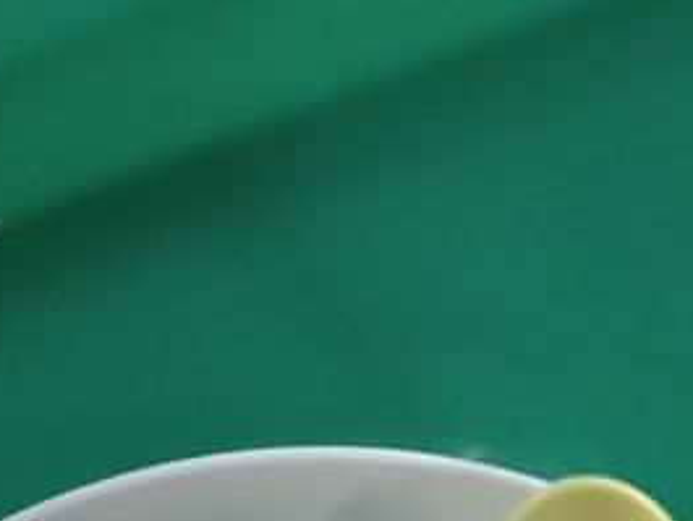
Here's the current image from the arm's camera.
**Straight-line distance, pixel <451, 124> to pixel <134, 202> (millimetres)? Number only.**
48

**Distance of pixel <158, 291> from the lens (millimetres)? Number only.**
184

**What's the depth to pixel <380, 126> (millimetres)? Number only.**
181

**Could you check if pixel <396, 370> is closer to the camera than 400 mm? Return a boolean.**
True

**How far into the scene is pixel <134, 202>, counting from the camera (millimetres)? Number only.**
185

